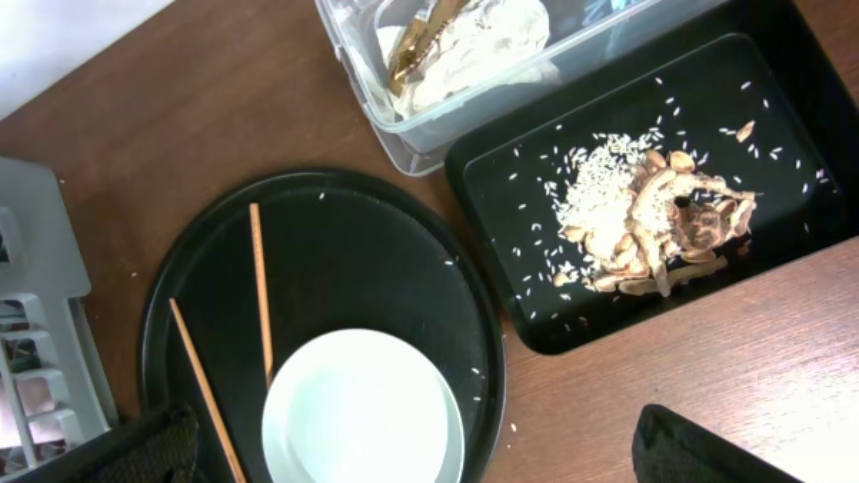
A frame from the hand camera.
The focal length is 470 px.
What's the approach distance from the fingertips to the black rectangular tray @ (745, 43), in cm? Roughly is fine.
33 centimeters
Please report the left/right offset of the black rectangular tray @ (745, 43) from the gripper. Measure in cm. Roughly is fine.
right 26 centimeters
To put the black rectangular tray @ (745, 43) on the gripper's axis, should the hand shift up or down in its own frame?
up
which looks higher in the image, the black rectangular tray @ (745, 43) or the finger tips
the black rectangular tray @ (745, 43)
